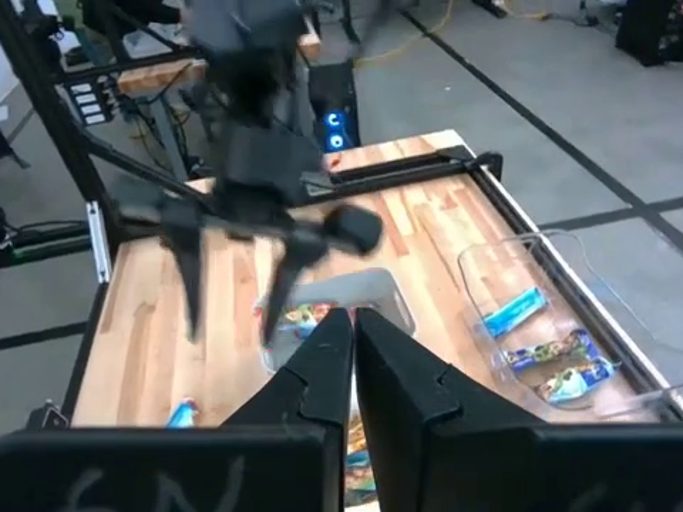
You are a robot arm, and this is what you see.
### What distance separates point (679,115) from the camera, in feet? Return JSON.
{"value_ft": 8.8}

### What distance separates point (113,334) from the camera, in feet? Return JSON.
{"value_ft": 2.4}

### What distance separates point (20,282) from the camera, in feet? Return JSON.
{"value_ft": 7.0}

### What distance separates point (598,49) from the camera, in feet? Return JSON.
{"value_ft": 11.5}

